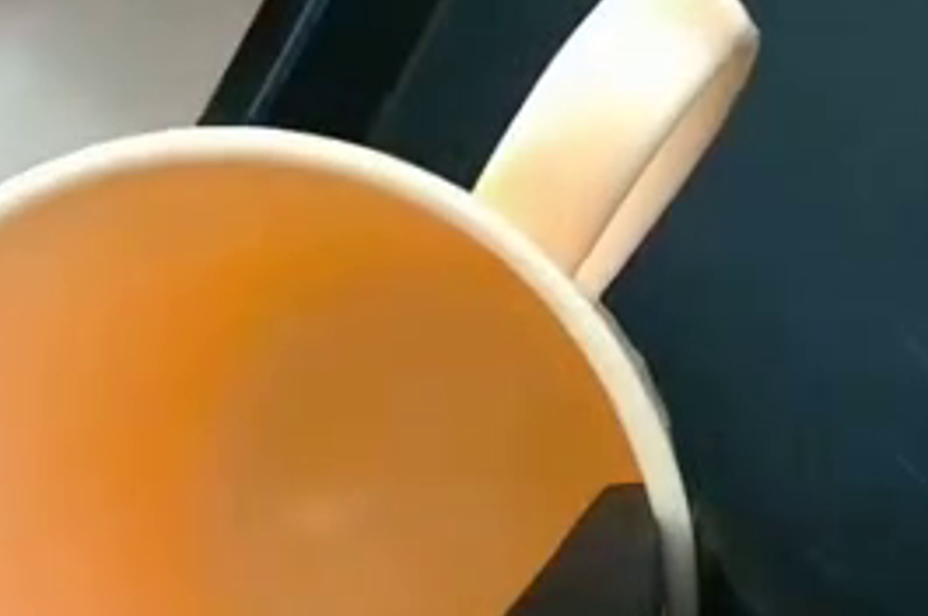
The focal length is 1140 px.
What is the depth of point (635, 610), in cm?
7.8
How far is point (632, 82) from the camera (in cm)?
12.0
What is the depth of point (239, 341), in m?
0.140
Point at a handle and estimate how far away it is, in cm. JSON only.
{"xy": [625, 106], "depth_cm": 12.0}
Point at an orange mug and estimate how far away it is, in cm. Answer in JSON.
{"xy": [229, 404], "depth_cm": 14.5}
